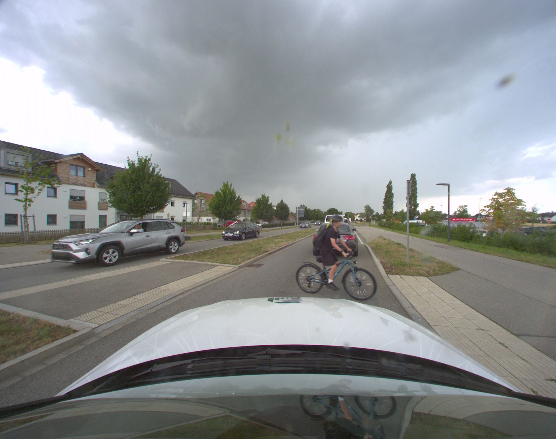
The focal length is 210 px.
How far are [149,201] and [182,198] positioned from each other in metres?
25.1

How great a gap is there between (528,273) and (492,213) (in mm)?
15372

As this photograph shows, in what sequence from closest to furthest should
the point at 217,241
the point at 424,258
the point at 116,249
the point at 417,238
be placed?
the point at 424,258
the point at 116,249
the point at 217,241
the point at 417,238

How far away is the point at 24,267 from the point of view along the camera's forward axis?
24.2ft

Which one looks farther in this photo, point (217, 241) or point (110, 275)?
point (217, 241)

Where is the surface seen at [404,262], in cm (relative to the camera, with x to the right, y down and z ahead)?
(389, 138, 662)

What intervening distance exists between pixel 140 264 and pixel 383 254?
9119 millimetres

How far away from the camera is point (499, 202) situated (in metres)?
17.3

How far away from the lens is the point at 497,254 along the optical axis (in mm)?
9129

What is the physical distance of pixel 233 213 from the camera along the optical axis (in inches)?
1065

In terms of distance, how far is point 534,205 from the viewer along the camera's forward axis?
121 feet

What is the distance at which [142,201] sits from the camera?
15.6 metres

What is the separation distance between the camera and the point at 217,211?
87.5 feet

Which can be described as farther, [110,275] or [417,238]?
[417,238]

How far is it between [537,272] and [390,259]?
358 centimetres

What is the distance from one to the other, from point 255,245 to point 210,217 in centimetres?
5162

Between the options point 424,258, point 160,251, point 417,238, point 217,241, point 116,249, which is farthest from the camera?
point 417,238

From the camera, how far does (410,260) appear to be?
6.82 meters

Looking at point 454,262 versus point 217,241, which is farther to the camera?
point 217,241

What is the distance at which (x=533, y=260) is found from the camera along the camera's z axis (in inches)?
294

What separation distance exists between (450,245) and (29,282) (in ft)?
58.8

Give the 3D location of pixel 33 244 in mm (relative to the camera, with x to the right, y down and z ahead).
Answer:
(-18627, 1903, 15592)

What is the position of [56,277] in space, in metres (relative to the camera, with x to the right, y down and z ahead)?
(-6.28, 1.63, 5.80)
